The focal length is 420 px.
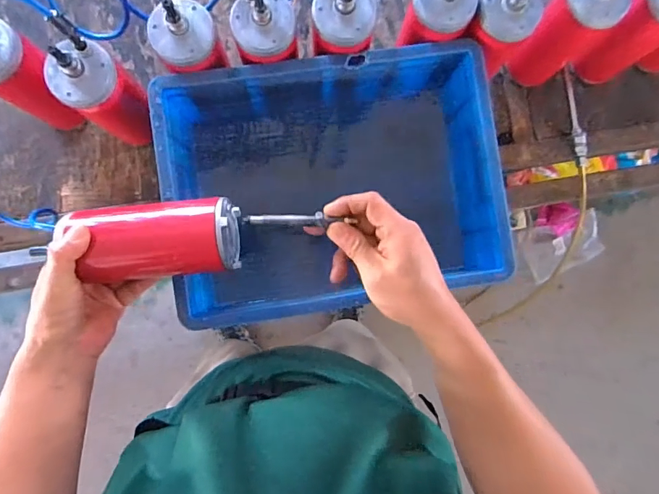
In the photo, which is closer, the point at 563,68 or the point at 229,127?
the point at 229,127

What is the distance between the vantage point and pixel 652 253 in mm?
1375

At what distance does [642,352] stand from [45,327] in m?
1.73

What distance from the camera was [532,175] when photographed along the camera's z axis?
1.16 m

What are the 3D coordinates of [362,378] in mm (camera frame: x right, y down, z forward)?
(40, 159, 502)

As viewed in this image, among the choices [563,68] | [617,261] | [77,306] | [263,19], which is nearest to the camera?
[77,306]

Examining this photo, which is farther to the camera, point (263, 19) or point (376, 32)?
point (376, 32)

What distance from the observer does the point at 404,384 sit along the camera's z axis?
0.61 meters

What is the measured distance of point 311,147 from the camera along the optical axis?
0.61 metres

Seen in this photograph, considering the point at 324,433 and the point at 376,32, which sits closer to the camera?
the point at 324,433

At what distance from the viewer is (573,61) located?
2.091ft

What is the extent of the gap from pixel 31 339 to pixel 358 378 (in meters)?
0.34

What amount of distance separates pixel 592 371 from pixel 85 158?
172.2cm

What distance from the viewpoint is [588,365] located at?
152.5 centimetres

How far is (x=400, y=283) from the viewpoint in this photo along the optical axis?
36.9cm

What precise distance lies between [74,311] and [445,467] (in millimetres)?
364

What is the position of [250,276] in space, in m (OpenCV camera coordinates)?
(-0.115, 0.043, 0.604)

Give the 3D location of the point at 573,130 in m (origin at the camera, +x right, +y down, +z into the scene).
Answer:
(0.371, -0.176, 0.631)

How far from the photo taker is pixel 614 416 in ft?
5.15

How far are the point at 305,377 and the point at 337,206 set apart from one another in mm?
194

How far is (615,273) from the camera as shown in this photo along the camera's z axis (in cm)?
141.2

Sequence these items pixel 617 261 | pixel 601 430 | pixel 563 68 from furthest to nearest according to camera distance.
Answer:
pixel 601 430 → pixel 617 261 → pixel 563 68

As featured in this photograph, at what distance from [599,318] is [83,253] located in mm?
1613
